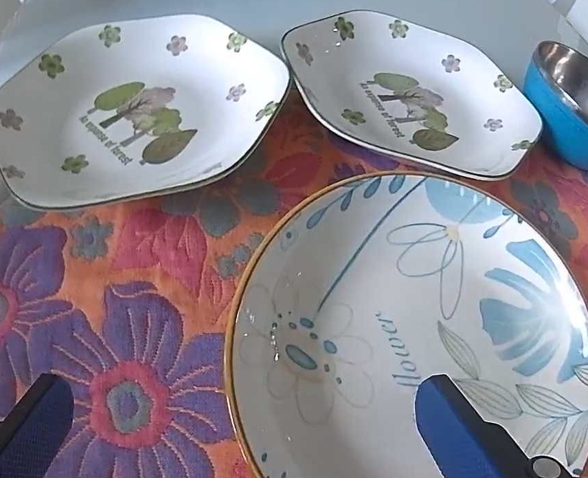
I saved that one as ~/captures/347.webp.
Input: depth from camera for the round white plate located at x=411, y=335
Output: The depth is 201 mm.
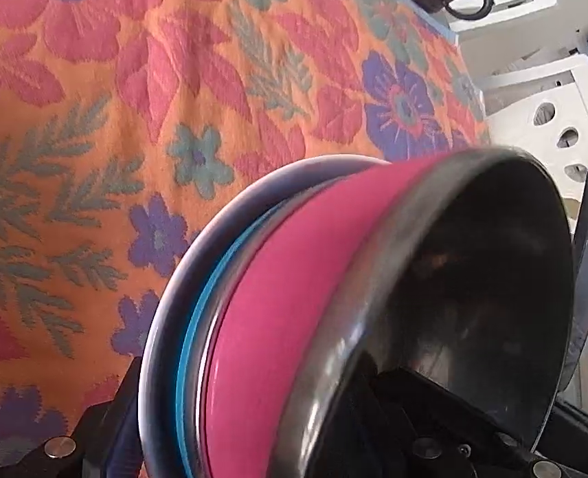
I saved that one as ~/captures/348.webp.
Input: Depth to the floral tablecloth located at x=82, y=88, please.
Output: The depth is 154 mm.
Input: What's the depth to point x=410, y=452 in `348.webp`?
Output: 76 mm.
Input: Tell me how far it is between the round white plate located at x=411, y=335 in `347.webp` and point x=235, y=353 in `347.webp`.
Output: I get 91 mm.
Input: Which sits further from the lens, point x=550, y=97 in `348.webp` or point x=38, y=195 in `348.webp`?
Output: My answer is point x=550, y=97 in `348.webp`.
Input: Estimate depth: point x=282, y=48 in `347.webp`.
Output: I'd estimate 265 mm.
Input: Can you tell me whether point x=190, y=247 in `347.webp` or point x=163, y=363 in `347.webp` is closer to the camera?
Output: Point x=163, y=363 in `347.webp`, I think.
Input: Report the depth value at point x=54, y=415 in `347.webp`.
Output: About 87 mm from the camera.
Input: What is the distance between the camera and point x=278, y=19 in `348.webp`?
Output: Looks like 246 mm.
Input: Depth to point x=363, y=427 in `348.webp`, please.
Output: The depth is 87 mm.
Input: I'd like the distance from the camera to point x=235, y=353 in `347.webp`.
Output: It's 161 mm away.
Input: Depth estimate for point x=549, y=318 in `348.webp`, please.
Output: 121 mm or so.
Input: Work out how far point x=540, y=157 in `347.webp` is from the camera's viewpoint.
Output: About 294 mm.
